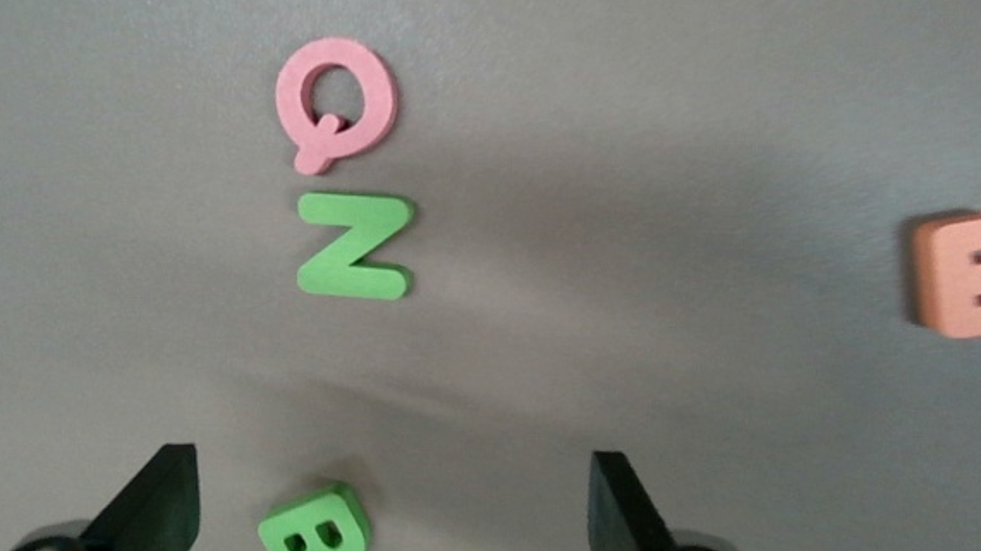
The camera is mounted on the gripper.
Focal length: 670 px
Prompt: If the camera turned toward the pink letter seen at (322, 138) and badly overshot, from which edge of the view would the pink letter seen at (322, 138) leave, left or right?
[1] left
[2] right
Response: 2

Prompt: If the image were mistakenly rotated 180 degrees, which side of centre would the pink letter seen at (322, 138) land on, left or right?
[1] left
[2] right
Response: 2

Prompt: If the camera panned left, would the small green foam letter seen at (322, 531)'s distance from the centre of the view grow?
[1] no
[2] yes
Response: 1

Prompt: Would it be wrong to say the small green foam letter seen at (322, 531) is in the left half of the picture?
[1] no
[2] yes
Response: 1

